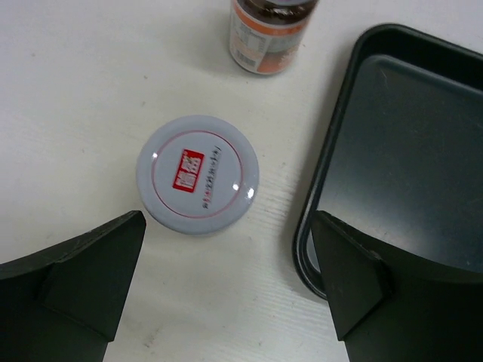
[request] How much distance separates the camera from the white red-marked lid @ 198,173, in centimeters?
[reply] About 14.7 centimeters from the camera.
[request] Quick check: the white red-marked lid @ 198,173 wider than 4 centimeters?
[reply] Yes.
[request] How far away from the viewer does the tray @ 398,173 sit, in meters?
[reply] 0.252 meters or so.
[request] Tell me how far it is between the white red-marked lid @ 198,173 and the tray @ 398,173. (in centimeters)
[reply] Straight line: 19.0 centimeters.
